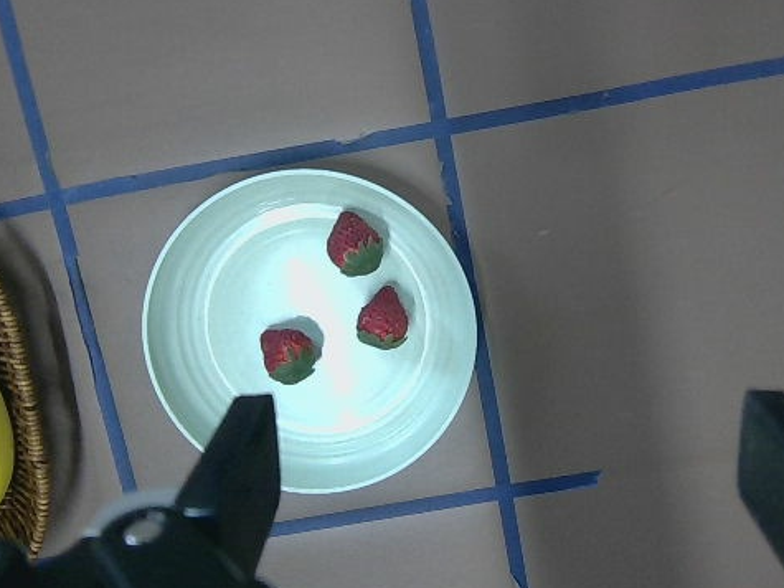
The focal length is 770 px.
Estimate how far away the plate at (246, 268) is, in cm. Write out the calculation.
Physical span ≈ 19.7 cm
Opposite edges: (159, 256), (462, 399)
Span in pixels = √((462 - 159)² + (399 - 256)²) = 335 px
Depth = focal length × physical span / span in pixels = 770 × 19.7 / 335 = 45.3 cm
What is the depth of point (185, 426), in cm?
46.5
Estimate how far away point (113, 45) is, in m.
0.453
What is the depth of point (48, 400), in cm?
48.8
